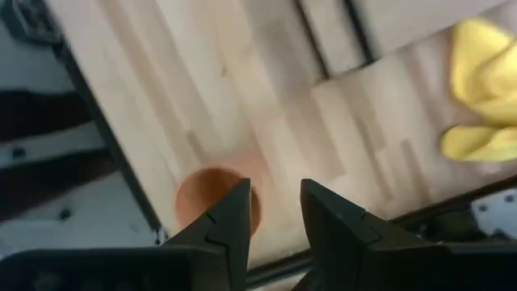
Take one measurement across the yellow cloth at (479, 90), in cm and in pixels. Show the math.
True size ≈ 15.7 cm
Edges: (479, 19), (479, 160)
Size in pixels = 160 - 19 = 141 px
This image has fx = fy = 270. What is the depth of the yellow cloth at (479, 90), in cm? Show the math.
Depth = focal length * true size / size in pixels = 270 * 15.7 / 141 = 30.1 cm
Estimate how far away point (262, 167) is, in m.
0.364
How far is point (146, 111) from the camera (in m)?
0.367
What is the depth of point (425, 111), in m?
0.327
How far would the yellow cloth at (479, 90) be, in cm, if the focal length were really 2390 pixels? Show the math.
Depth = focal length * true size / size in pixels = 2390 * 15.7 / 141 = 266.1 cm
